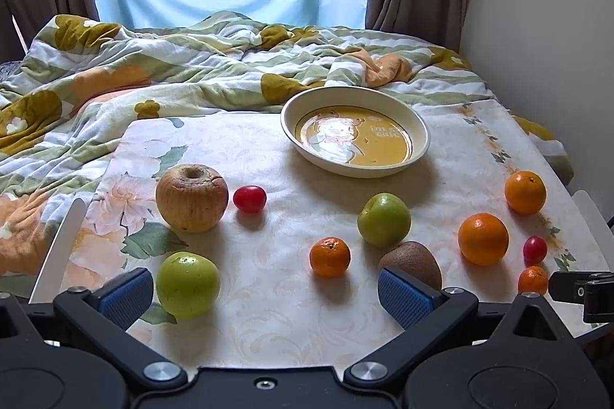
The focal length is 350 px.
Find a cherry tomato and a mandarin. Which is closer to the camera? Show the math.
Cherry tomato: pixel (249, 199), depth ≈ 35.3 cm
Mandarin: pixel (329, 256), depth ≈ 29.1 cm
Compare the depths: 29.1 < 35.3
Closer: mandarin
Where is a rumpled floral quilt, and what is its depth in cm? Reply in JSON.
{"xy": [30, 126], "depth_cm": 82.2}
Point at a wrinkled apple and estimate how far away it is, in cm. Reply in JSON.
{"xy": [191, 197], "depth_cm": 30.5}
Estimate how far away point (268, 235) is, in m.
0.34
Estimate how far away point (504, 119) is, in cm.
48.8
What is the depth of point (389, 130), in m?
0.46
